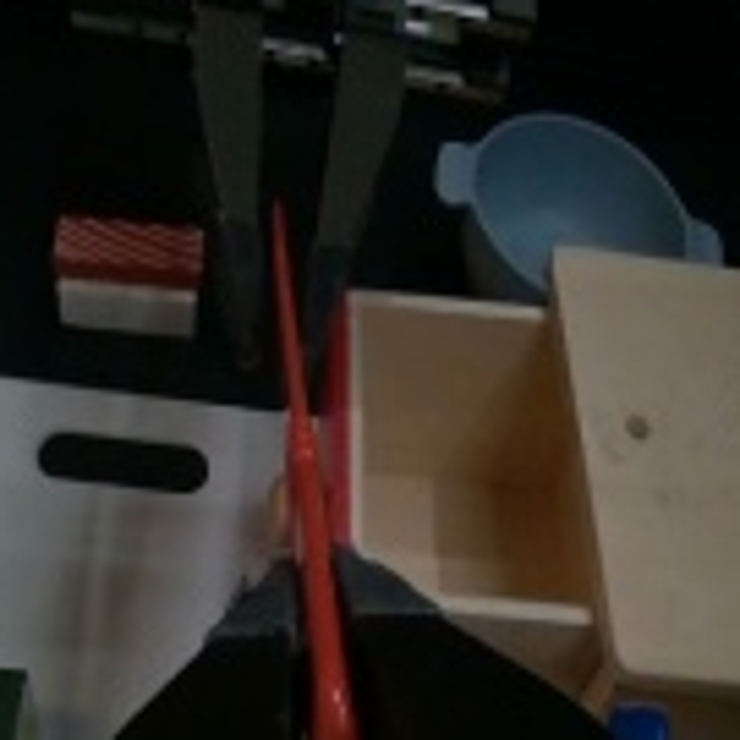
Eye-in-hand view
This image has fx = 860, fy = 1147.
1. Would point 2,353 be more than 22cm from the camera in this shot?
yes
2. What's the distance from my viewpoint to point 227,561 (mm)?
375
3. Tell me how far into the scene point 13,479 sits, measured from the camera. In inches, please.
14.7
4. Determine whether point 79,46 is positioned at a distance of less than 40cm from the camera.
no
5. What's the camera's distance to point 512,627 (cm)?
27.3
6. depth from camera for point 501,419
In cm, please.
37.9
